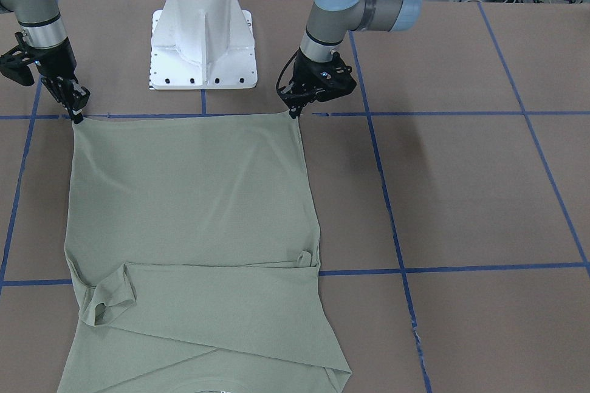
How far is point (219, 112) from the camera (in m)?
1.01
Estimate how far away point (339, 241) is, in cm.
87.9
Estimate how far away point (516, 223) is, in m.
0.92
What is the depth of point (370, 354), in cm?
78.5
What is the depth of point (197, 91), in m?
1.03
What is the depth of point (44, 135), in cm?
96.1
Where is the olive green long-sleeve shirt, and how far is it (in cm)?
(192, 259), 84.2 cm
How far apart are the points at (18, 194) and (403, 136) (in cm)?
88.2
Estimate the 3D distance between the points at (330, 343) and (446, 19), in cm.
98.5
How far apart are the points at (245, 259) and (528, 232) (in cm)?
62.5
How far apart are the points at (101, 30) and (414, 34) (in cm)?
84.1
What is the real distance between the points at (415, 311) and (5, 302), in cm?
79.1
